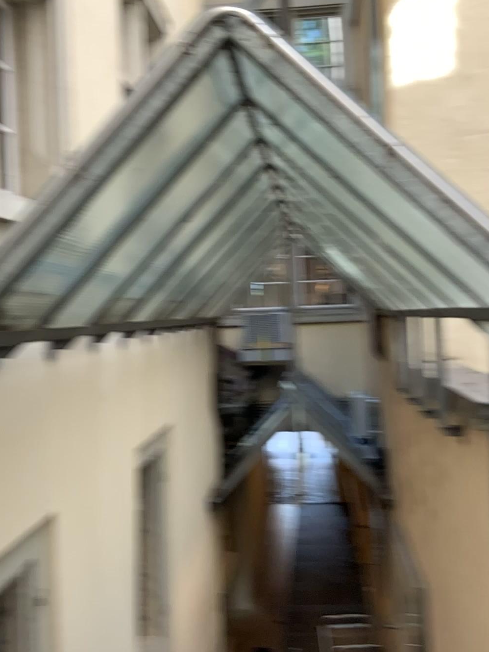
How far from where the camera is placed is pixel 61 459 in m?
3.55

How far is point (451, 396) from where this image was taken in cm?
366

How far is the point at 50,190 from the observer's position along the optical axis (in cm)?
219

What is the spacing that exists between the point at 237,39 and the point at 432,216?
0.69 metres

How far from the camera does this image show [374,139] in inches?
79.0

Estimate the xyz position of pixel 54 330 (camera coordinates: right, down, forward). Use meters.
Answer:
(-0.70, 0.02, 2.91)

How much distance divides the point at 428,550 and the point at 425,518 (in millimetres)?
186

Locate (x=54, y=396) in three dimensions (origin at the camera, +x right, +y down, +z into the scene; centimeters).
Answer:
(-83, 31, 346)

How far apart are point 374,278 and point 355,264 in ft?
0.37

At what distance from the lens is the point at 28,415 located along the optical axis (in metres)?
3.14

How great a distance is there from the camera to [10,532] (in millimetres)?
2932

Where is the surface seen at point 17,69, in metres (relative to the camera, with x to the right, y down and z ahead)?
(-1.04, -1.18, 3.61)

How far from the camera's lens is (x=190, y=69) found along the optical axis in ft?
6.84

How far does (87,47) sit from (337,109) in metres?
2.48

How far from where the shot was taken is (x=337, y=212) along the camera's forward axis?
3241 millimetres

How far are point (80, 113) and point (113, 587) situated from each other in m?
2.38

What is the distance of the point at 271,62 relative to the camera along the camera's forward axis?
6.70 ft
